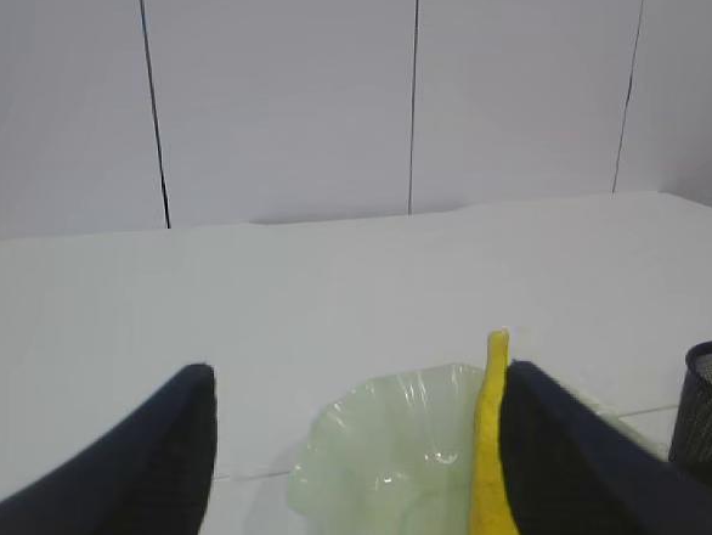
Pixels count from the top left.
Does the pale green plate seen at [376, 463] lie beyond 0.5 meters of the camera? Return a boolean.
false
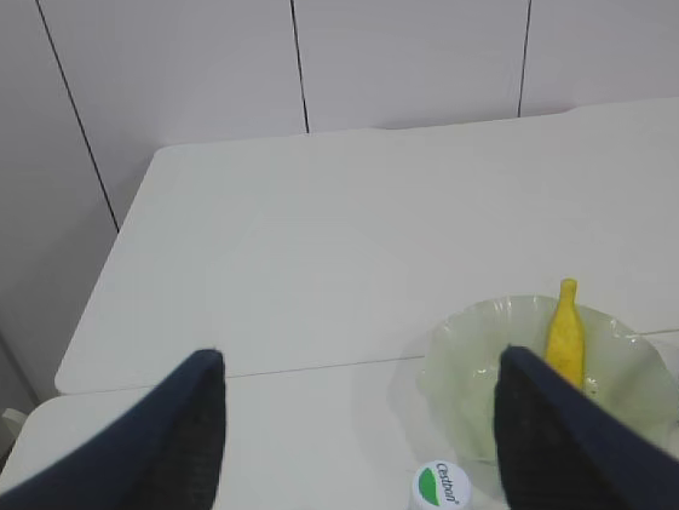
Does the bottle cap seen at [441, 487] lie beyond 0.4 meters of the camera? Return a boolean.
false
